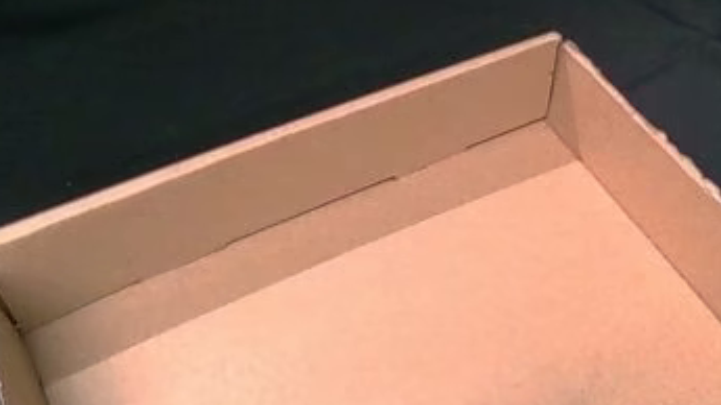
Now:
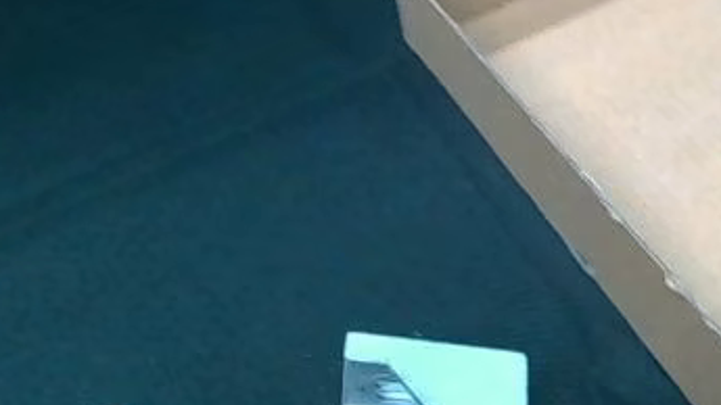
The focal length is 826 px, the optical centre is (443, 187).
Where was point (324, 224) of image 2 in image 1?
out of view
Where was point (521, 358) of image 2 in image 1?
out of view
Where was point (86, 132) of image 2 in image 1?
out of view
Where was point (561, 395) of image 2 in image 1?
out of view
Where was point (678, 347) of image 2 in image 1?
out of view
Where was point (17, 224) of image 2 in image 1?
out of view
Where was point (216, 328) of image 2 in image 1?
out of view
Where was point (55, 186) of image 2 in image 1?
out of view
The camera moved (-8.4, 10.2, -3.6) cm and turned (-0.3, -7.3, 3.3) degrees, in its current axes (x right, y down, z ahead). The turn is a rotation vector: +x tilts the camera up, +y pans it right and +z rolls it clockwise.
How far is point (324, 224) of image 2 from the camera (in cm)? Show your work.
Same point in image 1: out of view, so can't triangulate
Depth ≈ 25.0 cm
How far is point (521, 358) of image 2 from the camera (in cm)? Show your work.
Same point in image 1: out of view, so can't triangulate
Depth ≈ 16.2 cm
